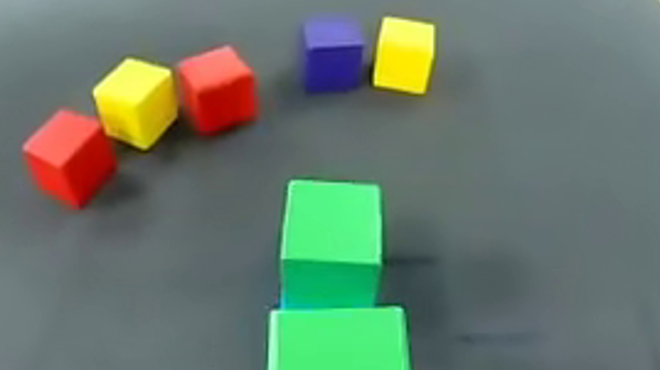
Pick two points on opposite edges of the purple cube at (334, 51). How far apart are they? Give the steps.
True span: about 4.1 cm
Opposite edges: (334, 18), (334, 90)
Span in pixels = 90 - 18 = 72 px
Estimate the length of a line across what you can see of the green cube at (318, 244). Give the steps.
True span: about 2.9 cm
Opposite edges: (281, 244), (380, 244)
Span in pixels = 380 - 281 = 99 px
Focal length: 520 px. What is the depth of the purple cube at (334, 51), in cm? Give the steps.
Depth = focal length * true span / span in pixels = 520 * 4.1 / 72 = 29.6 cm
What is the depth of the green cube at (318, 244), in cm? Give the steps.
Depth = focal length * true span / span in pixels = 520 * 2.9 / 99 = 15.2 cm
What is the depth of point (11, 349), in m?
0.173
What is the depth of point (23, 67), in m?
0.287
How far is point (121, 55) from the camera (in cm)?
29.9
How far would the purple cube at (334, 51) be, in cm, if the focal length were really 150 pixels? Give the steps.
Depth = focal length * true span / span in pixels = 150 * 4.1 / 72 = 8.5 cm
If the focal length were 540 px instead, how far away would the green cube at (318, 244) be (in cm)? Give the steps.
Depth = focal length * true span / span in pixels = 540 * 2.9 / 99 = 15.8 cm
